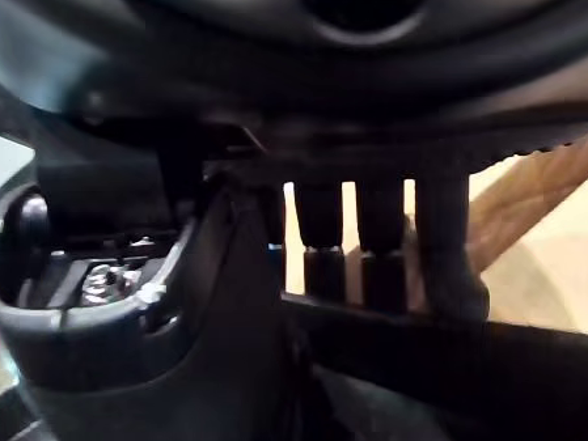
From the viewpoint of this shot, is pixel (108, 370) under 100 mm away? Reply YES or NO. YES
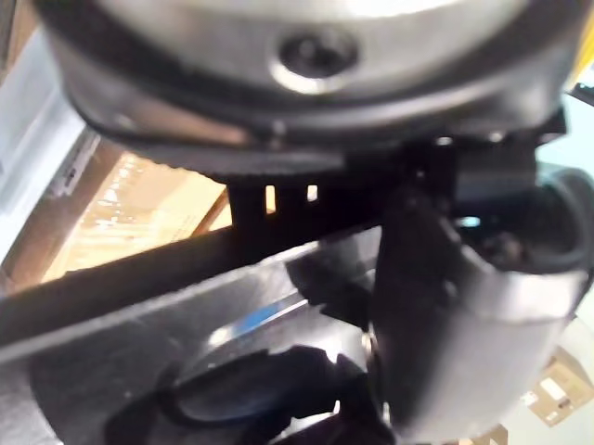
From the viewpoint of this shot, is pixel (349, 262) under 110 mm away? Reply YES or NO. YES
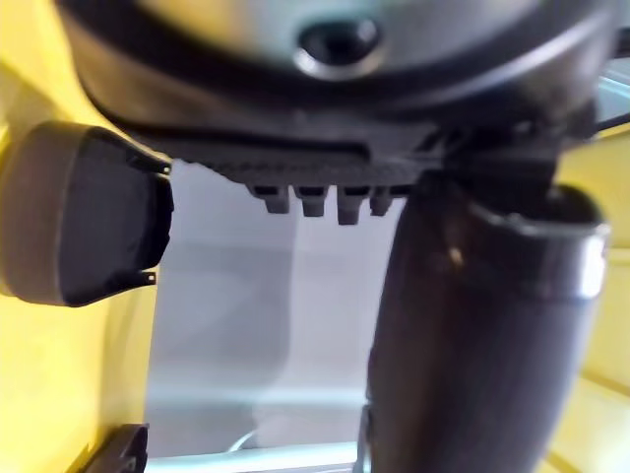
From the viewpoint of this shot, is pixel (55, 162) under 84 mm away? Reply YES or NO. NO
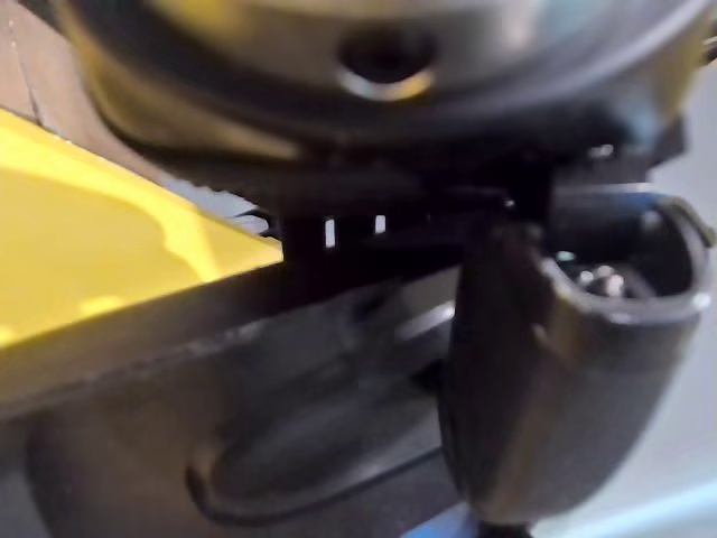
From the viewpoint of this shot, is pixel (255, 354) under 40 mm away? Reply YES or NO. NO
